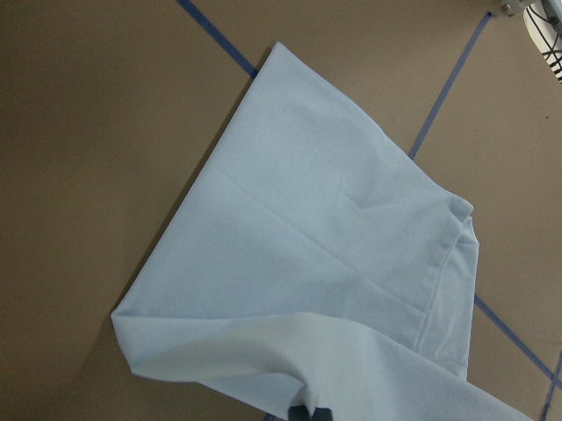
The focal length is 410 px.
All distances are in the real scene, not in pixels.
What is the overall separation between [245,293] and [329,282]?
0.305 feet

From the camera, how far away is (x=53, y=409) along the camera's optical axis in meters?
0.29

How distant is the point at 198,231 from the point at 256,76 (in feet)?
0.52

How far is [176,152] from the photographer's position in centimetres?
34.6

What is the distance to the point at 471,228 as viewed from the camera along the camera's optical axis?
0.52 m

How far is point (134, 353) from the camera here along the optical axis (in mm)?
299

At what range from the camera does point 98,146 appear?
317 mm

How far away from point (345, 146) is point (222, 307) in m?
0.21

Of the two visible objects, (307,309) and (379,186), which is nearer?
(307,309)

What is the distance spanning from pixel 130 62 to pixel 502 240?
506 millimetres

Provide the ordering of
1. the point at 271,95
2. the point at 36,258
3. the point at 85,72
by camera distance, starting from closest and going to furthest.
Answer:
the point at 36,258, the point at 85,72, the point at 271,95

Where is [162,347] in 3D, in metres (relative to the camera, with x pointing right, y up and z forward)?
(-0.088, -0.101, 0.304)

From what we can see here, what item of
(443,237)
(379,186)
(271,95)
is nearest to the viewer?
(271,95)

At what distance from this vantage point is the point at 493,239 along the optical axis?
1.796ft

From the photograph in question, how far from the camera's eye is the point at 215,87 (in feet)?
1.21

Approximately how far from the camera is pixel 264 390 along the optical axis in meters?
0.36

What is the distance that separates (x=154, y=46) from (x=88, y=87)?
0.216 ft

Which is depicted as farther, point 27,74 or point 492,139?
point 492,139

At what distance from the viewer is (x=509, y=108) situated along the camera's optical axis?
1.926 ft

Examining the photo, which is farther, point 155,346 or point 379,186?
point 379,186

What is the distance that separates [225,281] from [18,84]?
0.716 ft

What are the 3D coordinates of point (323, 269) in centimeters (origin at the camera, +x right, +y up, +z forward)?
(4.2, -5.7, 41.0)

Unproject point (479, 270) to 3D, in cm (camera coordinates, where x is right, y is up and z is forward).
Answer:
(25.7, -7.5, 52.8)
